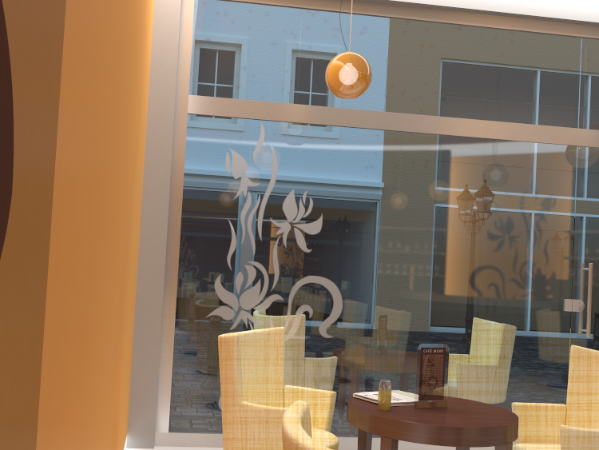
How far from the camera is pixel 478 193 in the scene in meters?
5.76

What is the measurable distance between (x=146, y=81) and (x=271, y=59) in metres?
1.13

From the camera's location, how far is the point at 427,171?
5688 mm

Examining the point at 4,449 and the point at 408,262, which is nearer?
the point at 4,449

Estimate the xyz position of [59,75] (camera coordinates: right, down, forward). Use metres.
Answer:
(-0.42, -0.26, 1.21)

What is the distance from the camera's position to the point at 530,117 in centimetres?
588

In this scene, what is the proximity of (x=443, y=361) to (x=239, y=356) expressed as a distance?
1094 mm

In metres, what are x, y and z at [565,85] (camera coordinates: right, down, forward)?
(2.16, -1.13, 5.95)

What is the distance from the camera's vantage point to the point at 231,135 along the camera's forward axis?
5409 mm

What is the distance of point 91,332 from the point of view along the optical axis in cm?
202

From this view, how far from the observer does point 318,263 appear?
5486 millimetres

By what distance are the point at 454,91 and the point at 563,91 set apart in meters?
0.94

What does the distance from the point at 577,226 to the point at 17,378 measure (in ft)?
18.4

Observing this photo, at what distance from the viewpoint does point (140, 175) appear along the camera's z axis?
4655mm

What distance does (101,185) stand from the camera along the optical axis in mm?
2055

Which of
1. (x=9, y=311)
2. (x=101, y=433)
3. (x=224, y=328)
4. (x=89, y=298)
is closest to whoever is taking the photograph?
(x=9, y=311)

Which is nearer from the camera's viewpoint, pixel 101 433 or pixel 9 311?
pixel 9 311

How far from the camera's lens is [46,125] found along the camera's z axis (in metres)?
1.11

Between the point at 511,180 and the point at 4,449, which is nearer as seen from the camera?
the point at 4,449

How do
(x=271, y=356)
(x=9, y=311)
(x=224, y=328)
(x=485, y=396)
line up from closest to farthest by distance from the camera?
(x=9, y=311) → (x=271, y=356) → (x=224, y=328) → (x=485, y=396)

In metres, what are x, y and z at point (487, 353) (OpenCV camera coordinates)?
(1.49, 1.02, 5.70)

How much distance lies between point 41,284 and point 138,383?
4162 millimetres

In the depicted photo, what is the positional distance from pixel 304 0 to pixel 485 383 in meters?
3.33
